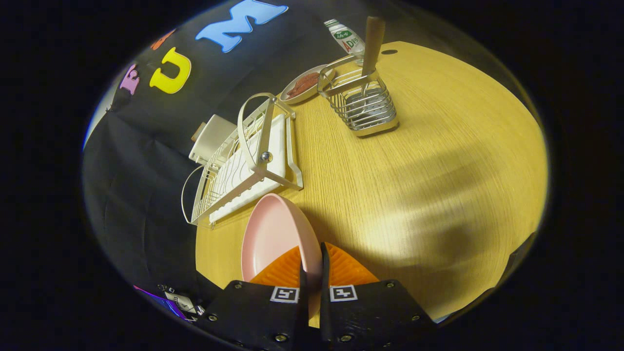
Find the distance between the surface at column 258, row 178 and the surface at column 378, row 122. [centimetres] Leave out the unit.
17.4
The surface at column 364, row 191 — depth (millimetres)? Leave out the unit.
178
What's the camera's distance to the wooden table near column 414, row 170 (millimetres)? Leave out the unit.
149
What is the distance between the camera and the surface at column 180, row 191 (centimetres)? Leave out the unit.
73.0
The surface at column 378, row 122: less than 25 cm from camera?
Yes
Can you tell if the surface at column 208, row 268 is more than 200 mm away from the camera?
Yes
